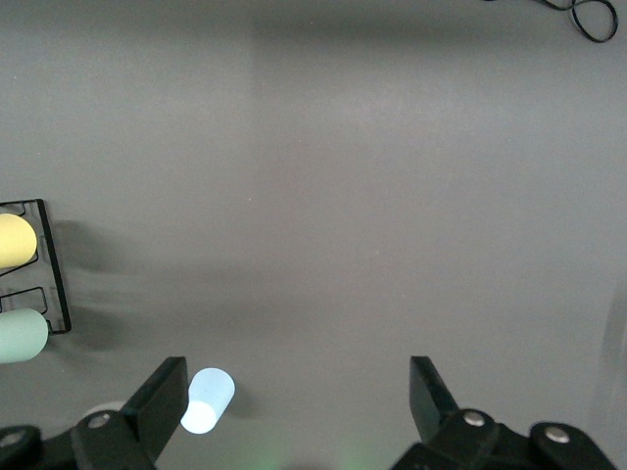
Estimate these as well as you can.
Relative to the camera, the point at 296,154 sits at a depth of 0.574 meters.
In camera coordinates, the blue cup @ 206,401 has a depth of 0.575 meters.
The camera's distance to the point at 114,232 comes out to 0.603 meters.
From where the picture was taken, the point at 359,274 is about 0.613 meters away.
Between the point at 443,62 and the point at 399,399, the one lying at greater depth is the point at 399,399.
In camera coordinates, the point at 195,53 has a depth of 0.546 meters.
